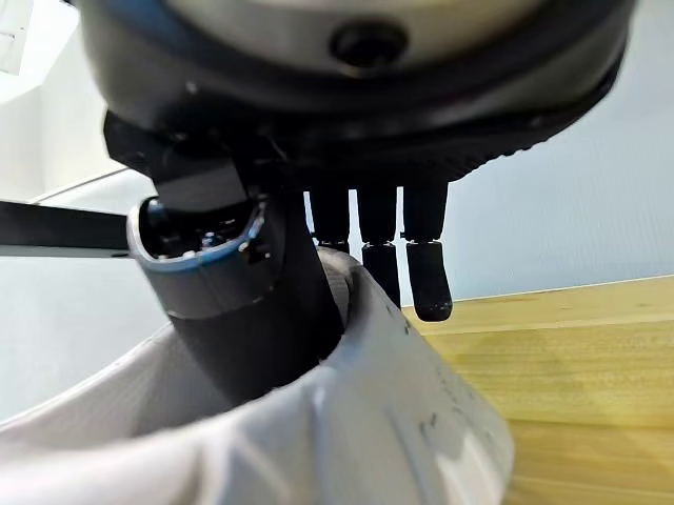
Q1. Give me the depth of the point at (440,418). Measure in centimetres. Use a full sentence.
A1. The point at (440,418) has a depth from the camera of 7.6cm.

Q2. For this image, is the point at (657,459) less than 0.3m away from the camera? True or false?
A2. true

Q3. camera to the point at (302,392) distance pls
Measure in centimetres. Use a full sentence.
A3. Seen from the camera, the point at (302,392) lies at a depth of 6.0cm.

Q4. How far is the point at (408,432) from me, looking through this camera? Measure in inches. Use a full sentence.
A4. The camera sees the point at (408,432) at a depth of 2.7in.

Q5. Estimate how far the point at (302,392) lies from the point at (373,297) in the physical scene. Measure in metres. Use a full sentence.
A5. Taking depth into account, the point at (373,297) and the point at (302,392) are 0.031m apart.

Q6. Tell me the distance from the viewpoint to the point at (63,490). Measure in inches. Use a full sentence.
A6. The range from the camera to the point at (63,490) is 2.7in.

